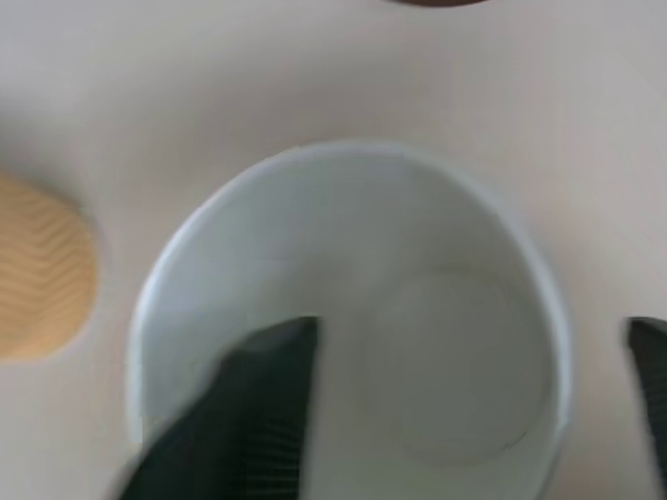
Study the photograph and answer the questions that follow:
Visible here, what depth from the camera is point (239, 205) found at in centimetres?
11.9

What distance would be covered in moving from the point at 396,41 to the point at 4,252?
12.8 centimetres

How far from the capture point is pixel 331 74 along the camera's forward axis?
21.1 centimetres

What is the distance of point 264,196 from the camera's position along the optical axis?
11.7 centimetres

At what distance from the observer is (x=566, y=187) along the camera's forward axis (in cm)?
17.7

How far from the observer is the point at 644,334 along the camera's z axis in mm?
94

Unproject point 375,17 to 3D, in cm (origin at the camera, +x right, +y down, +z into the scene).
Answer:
(1.4, -7.3, 20.7)

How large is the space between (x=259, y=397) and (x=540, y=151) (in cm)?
13.4

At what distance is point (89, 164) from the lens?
243 millimetres

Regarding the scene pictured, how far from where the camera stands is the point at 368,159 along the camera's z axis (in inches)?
4.32

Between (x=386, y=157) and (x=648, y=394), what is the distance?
5.7 centimetres

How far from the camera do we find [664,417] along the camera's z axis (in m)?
0.09

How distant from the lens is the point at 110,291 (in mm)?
231

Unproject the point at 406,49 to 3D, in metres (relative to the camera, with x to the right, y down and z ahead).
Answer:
(0.023, -0.062, 0.201)

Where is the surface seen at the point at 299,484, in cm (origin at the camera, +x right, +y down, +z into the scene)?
(-0.5, 3.2, 8.8)

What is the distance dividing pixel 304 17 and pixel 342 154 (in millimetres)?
124
